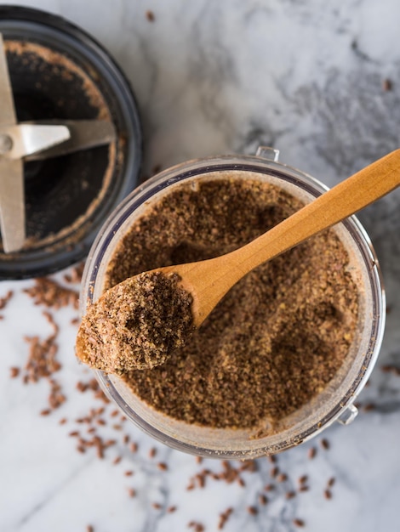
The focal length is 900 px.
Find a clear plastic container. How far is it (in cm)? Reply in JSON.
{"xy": [321, 403], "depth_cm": 28.2}
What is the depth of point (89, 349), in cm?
25.8
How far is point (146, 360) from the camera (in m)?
0.253
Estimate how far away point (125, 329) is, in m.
0.249
